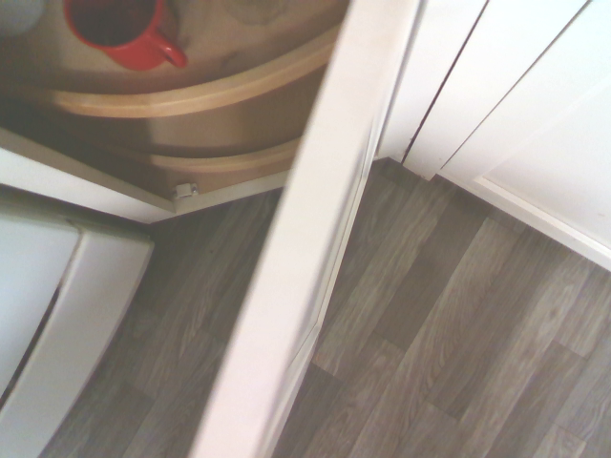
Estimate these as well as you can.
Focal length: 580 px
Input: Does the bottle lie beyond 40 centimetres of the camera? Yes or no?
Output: I don't see a bottle.
